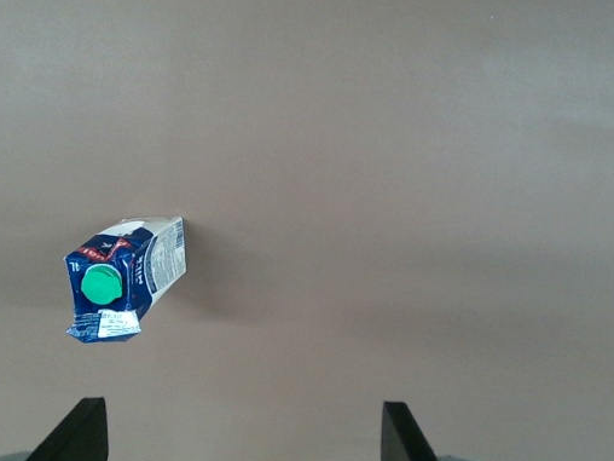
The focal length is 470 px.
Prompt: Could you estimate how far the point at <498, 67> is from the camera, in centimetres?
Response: Seen from the camera, the point at <498, 67> lies at a depth of 55.0 centimetres.

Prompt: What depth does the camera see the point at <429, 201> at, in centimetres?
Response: The point at <429, 201> sits 57.7 centimetres from the camera.

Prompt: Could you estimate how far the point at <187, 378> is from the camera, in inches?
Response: The camera is separated from the point at <187, 378> by 23.9 inches.

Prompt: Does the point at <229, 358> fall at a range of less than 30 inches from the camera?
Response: yes

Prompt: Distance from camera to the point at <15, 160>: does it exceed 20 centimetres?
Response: yes

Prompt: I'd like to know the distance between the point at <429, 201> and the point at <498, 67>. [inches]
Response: distance from the point at <429, 201> to the point at <498, 67> is roughly 6.7 inches

